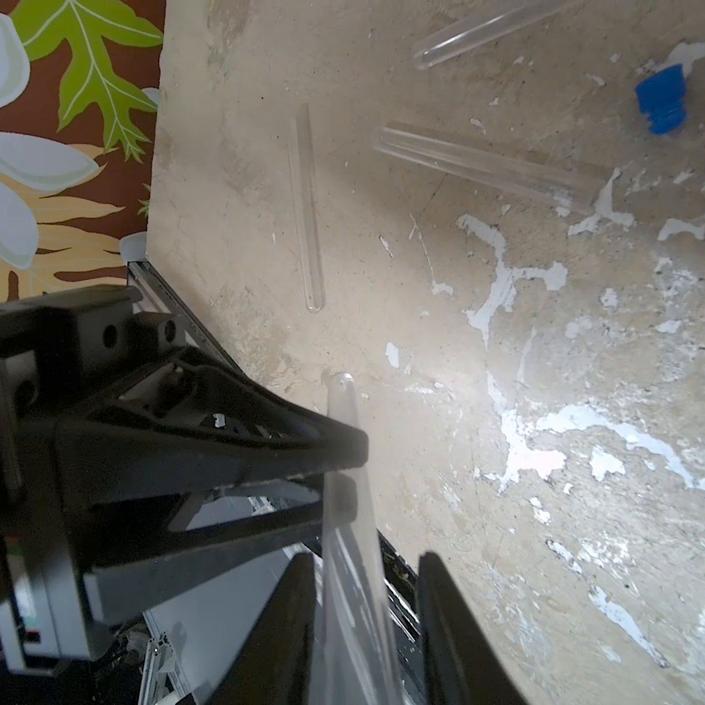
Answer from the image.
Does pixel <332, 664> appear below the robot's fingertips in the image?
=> Yes.
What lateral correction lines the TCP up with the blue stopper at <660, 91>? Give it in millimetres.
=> 119 millimeters right.
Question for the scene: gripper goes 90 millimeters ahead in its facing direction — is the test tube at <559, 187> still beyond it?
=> Yes.
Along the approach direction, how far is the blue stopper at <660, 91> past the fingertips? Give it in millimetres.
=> 125 millimeters.
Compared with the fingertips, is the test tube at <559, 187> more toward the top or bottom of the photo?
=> Top.
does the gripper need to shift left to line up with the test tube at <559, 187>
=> No.
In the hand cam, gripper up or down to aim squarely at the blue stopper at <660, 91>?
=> Up.
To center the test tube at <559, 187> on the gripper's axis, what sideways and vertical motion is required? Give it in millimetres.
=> 98 millimeters right, 68 millimeters up.
